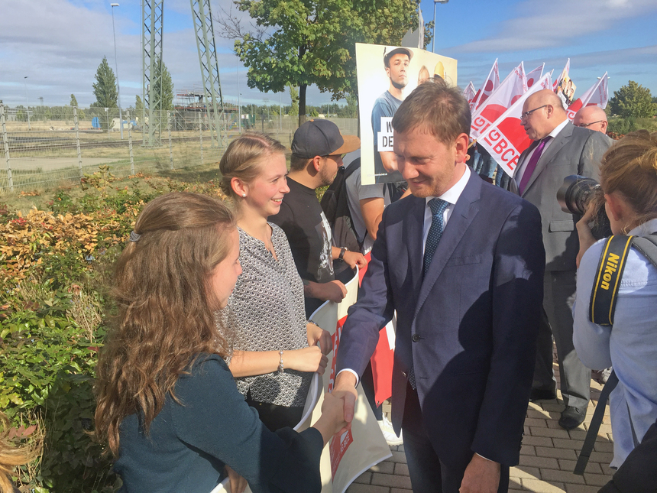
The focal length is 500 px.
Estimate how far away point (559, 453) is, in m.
3.63
